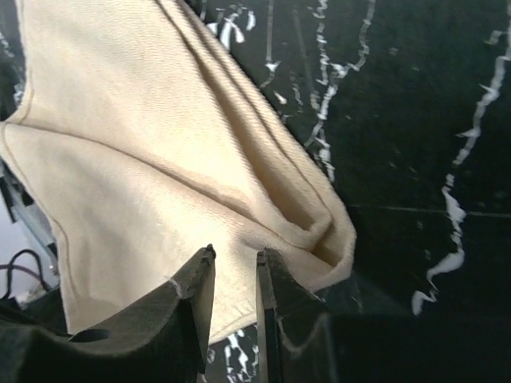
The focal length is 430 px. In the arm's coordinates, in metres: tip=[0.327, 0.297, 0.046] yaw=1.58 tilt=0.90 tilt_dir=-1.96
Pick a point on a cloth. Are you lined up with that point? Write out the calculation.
Cloth: pixel (154, 155)
Where the gripper would land if lowered straight down: (274, 234)
Offset right in the picture: about -0.091 m
Offset up in the picture: about 0.000 m
Picture right, in the arm's axes = (cos(yaw), sin(yaw)) = (cos(1.58), sin(1.58)) = (-0.009, 1.000)
Picture up, in the arm's axes = (-sin(yaw), cos(yaw)) = (-1.000, -0.009)
Move = offset right * picture right + offset up * picture up = -0.091 * (-0.009, 1.000) + 0.000 * (-1.000, -0.009) = (0.001, -0.091) m
Goal = tip + move = (0.327, 0.297) + (0.001, -0.091) = (0.328, 0.206) m
Distance to move = sqrt(0.001^2 + (-0.091)^2) = 0.091 m
Lined up (within 0.02 m)? 0.091 >= 0.02, so no
